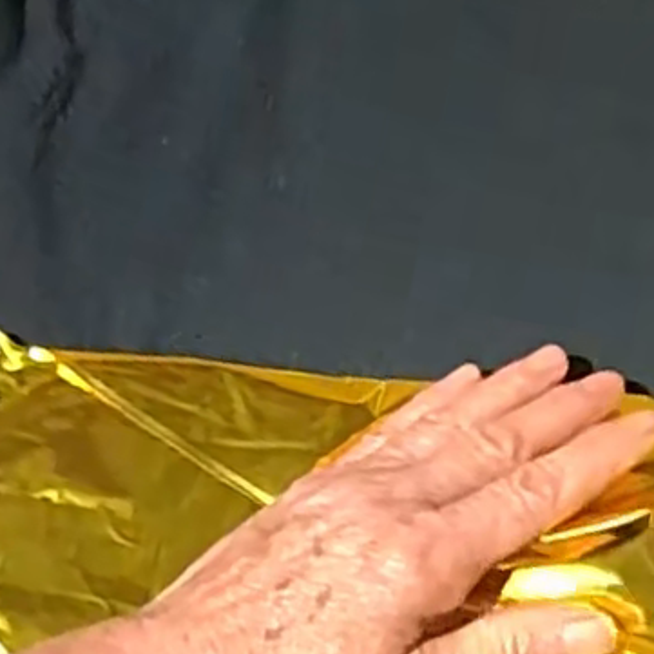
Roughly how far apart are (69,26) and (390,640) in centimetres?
30.0

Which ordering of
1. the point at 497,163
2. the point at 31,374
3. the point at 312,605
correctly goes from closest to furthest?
the point at 312,605, the point at 31,374, the point at 497,163

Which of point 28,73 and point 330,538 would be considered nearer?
point 330,538

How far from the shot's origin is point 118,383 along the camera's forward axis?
1.282ft

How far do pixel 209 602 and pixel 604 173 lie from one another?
0.780 ft

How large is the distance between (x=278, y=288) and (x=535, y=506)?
13.8cm

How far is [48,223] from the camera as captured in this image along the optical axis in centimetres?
43.2

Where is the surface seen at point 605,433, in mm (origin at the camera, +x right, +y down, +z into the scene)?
(86, 33, 342)

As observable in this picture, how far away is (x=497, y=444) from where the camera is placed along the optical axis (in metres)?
0.35

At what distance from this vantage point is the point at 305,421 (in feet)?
1.26

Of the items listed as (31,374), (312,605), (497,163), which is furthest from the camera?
(497,163)

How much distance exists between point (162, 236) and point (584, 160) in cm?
17.2

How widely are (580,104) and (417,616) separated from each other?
24.1cm

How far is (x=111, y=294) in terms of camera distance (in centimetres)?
41.8

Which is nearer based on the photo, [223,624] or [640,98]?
[223,624]

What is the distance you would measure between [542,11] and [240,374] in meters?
0.21

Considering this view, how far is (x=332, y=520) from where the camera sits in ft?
1.07

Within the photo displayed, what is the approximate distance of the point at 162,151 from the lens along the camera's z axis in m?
0.44

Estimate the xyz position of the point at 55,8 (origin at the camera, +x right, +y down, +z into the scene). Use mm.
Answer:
(-117, -137, 476)

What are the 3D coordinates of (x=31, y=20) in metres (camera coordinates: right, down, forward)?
(-0.126, -0.130, 0.471)

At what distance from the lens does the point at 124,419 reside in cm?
38.5

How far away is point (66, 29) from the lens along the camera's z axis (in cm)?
47.4

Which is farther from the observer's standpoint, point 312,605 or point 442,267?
point 442,267
